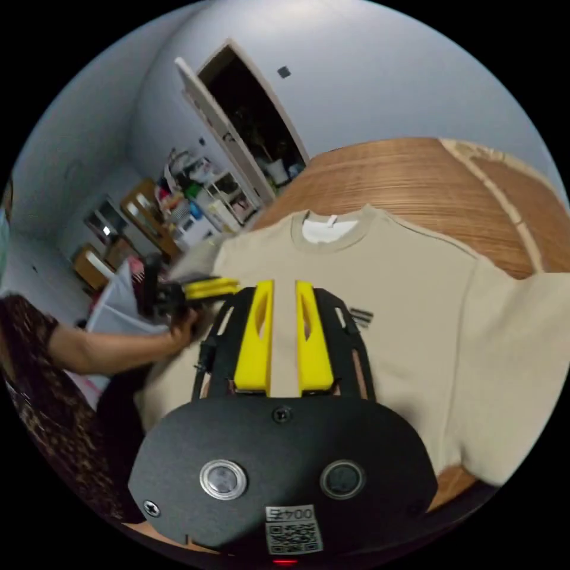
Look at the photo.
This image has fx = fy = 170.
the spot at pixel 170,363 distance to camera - 0.37 m.
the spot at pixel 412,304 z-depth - 0.19 m.
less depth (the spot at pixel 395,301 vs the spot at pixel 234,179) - The spot at pixel 395,301.
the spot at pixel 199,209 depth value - 2.19 m.
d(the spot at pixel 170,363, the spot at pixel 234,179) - 2.63 m.
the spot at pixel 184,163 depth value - 1.81 m.
